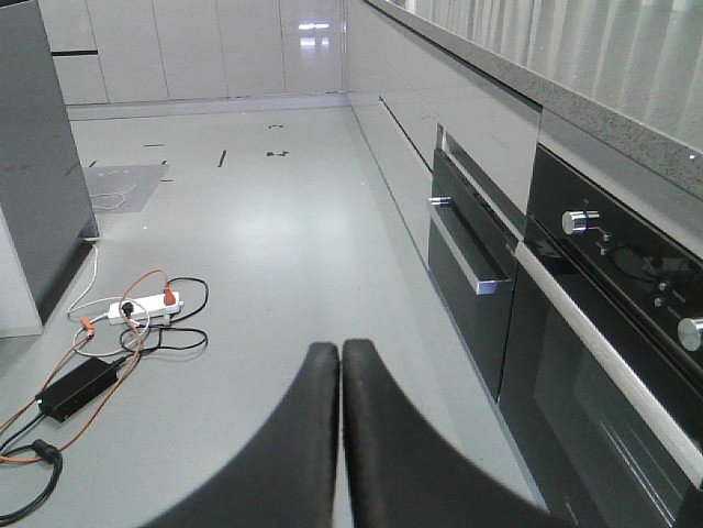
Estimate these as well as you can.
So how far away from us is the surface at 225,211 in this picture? 2.40 m.
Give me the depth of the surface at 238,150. 3.16 m.
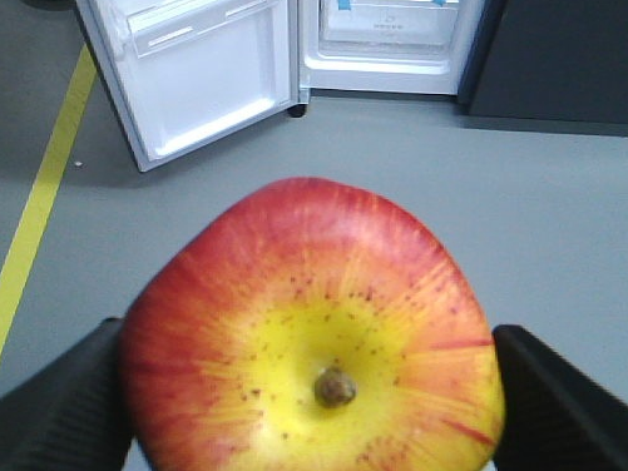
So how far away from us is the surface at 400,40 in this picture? 1.37 m.
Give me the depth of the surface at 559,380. 0.10 m.
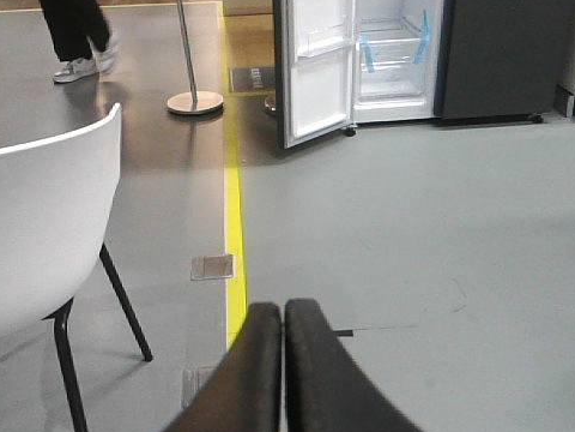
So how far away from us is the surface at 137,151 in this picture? 2.42 m.
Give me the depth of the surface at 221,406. 0.08 m.
